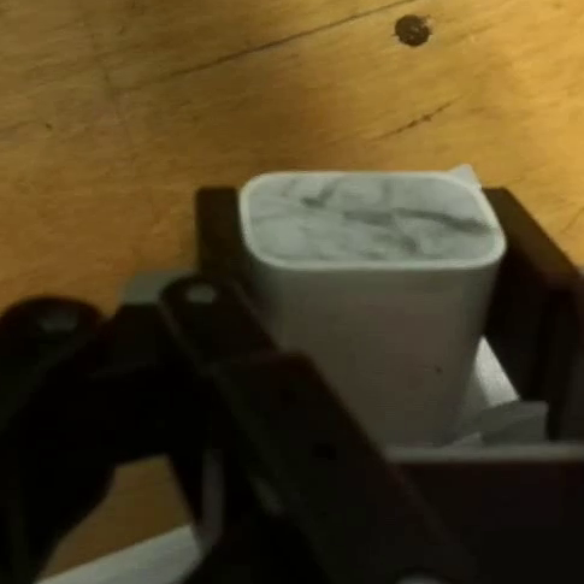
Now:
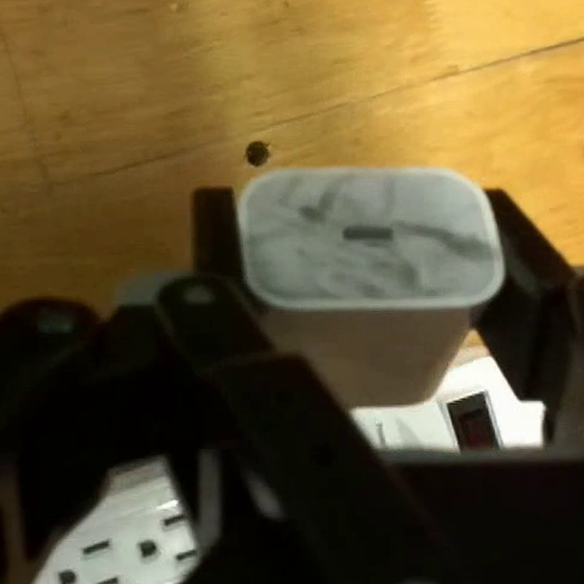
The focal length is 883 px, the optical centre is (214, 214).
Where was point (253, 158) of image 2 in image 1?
[406, 37]
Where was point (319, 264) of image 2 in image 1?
moved
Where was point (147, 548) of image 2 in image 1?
out of view
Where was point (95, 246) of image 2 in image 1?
[180, 165]
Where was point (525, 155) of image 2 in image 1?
out of view
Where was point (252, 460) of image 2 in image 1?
on the gripper
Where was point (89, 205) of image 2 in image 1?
[169, 112]
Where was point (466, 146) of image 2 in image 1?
out of view
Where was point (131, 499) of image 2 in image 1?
hidden
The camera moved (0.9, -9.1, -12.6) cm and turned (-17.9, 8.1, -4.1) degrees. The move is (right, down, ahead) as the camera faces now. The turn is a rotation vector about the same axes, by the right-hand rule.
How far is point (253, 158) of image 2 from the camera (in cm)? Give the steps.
Match in image 1: (406, 37)
Lens distortion: small
With the camera's turn undone = (406, 37) rotated by (17.9, -8.1, 4.1) degrees = (316, -260)
Parallax in y = -260 - 158 = -418 px
Pixels from centre = -260 - 214 = -474 px
Depth = (focal length * move down - pixels from centre * move ahead) / parallax = (883 * (-9.1) - (-474) * (-12.6)) / (-418) = (-8035.3 - 5972.4) / (-418) = -14007.7 / (-418) = 33.5 cm
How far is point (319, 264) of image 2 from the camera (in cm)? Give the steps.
Match in image 1: it moved, so can't triangulate
Depth by eye ≈ 14.9 cm
